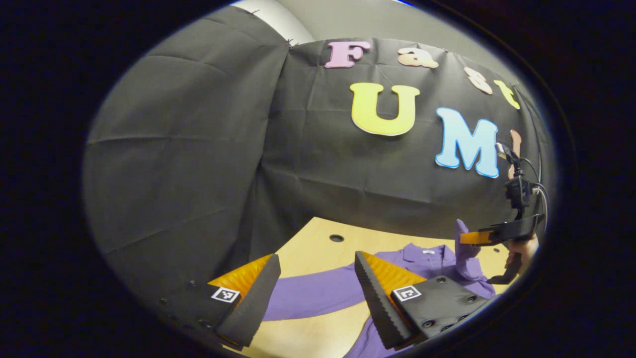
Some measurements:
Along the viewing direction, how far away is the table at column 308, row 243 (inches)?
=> 12.5 in
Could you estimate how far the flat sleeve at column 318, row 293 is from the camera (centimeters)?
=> 17.4 cm
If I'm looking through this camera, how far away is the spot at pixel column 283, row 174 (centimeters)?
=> 47.7 cm
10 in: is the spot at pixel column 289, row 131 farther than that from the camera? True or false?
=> True
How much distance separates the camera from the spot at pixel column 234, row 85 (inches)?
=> 13.0 in
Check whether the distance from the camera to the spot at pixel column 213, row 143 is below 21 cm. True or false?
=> False
